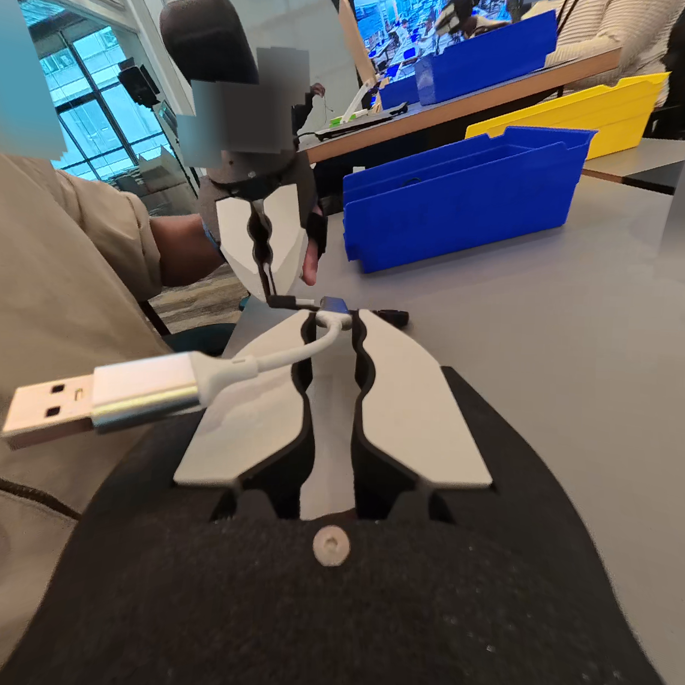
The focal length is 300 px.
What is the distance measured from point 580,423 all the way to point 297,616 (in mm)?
215

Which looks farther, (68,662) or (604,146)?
(604,146)

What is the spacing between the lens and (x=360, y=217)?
1.235 ft

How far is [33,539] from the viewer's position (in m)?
0.18

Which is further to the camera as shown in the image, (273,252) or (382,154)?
(382,154)

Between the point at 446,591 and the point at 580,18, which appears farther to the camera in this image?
the point at 580,18

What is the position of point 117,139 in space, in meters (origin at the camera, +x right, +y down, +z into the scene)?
(-3.143, -2.826, 4.075)

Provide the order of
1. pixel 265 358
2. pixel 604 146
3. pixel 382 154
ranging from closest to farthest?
1. pixel 265 358
2. pixel 604 146
3. pixel 382 154

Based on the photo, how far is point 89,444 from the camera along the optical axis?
0.813ft

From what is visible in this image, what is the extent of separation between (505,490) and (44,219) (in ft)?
1.32

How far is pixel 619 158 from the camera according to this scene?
54.3 cm

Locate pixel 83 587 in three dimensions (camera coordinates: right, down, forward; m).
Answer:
(-0.041, 0.039, 0.047)

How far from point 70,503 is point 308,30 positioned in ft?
17.77

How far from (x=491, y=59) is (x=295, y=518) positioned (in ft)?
3.44

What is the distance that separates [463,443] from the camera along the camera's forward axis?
7.2cm

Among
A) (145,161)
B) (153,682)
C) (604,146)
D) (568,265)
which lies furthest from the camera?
(145,161)

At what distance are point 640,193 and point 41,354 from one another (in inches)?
27.40

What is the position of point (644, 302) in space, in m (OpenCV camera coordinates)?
(0.251, -0.034, 0.258)

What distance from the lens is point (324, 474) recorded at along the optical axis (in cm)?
20.7

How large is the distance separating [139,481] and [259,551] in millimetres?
32

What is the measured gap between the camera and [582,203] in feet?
1.43

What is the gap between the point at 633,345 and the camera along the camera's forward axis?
22.8cm

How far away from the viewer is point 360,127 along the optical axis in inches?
30.93
